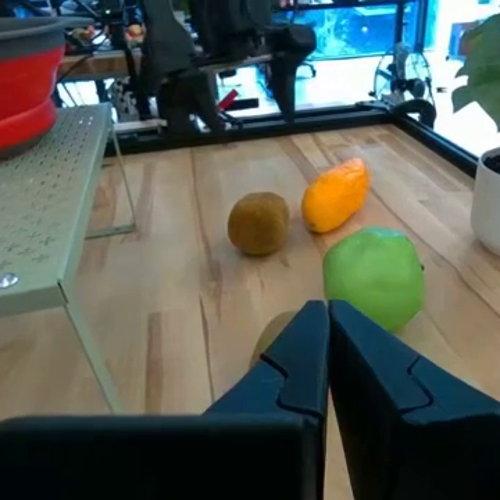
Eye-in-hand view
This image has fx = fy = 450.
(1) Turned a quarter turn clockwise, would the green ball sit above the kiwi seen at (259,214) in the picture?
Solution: no
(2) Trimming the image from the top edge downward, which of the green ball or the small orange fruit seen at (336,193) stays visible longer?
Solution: the green ball
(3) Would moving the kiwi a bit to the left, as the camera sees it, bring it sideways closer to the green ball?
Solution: no
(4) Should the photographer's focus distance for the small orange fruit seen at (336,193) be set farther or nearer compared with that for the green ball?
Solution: farther
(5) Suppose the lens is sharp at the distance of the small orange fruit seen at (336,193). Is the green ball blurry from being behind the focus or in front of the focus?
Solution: in front of the focus
